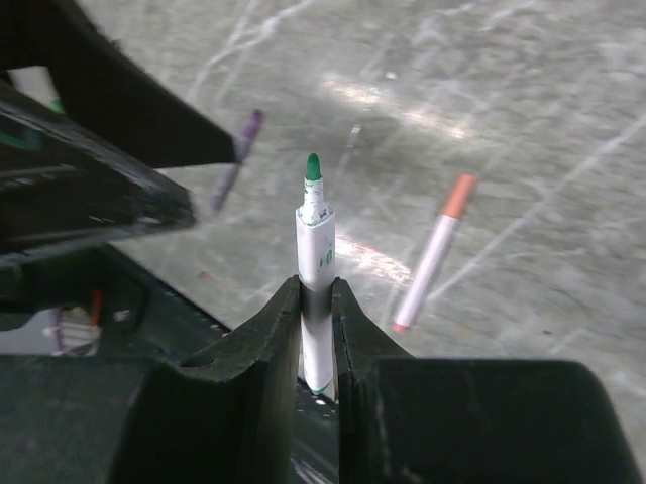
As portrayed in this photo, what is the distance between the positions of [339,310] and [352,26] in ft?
0.877

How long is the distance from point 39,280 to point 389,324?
0.343m

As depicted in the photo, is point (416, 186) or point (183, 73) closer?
point (416, 186)

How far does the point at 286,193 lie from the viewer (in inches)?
13.23

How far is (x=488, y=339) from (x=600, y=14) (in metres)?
0.215

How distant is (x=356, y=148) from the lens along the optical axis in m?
0.307

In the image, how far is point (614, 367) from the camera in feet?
0.800

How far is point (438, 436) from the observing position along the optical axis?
0.030 meters

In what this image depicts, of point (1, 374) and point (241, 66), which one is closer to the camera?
point (1, 374)

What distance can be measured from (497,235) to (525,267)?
0.028 meters

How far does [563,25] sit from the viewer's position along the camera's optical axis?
0.803 feet

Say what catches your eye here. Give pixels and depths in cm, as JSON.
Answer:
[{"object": "white pen", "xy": [315, 217], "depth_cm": 11.9}]

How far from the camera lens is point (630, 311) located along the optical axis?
0.239m

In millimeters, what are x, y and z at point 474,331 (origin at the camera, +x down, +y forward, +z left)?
(64, 278, -101)

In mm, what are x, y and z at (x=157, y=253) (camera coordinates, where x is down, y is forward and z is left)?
(14, 405, 177)

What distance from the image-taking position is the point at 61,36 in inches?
6.49

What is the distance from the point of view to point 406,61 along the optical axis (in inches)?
11.31

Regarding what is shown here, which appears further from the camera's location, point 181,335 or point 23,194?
point 181,335
